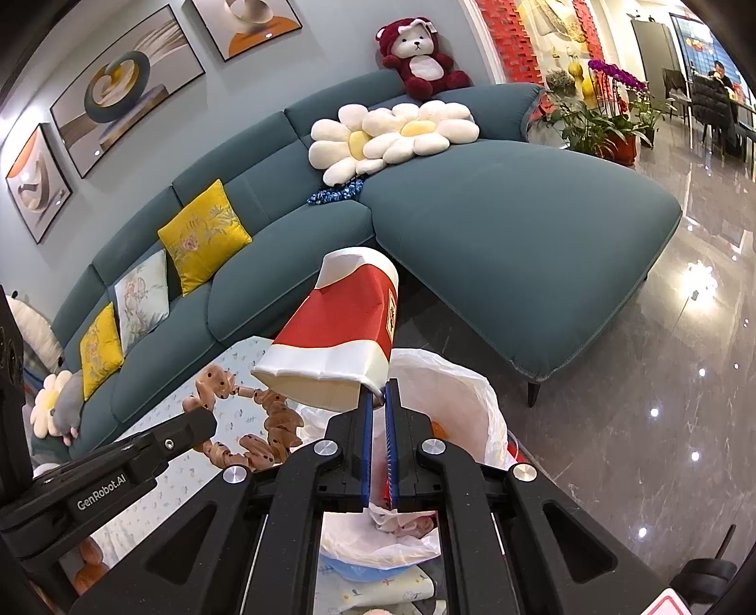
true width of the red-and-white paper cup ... 8.4 centimetres
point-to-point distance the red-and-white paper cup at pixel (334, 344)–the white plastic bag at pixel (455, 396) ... 26.8 centimetres
